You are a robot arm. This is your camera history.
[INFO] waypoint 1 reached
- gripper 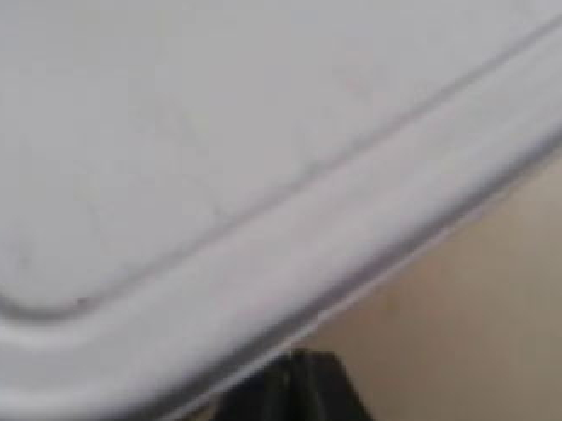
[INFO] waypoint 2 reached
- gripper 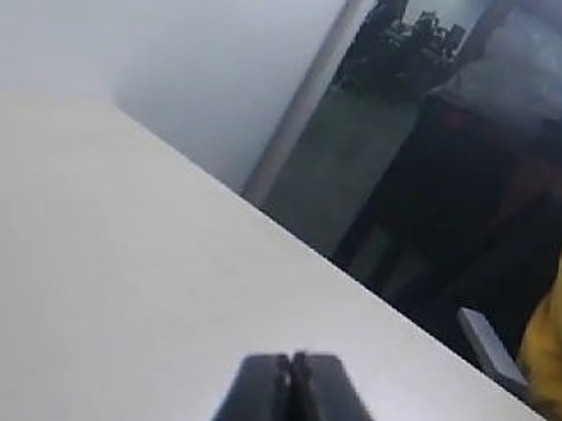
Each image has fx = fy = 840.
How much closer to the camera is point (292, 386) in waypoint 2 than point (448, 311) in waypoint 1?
73 millimeters

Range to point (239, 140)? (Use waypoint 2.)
1593 millimeters

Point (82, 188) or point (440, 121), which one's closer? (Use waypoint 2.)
Point (82, 188)

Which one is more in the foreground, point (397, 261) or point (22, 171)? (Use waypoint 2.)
Point (22, 171)

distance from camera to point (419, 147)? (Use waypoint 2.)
2549 millimeters

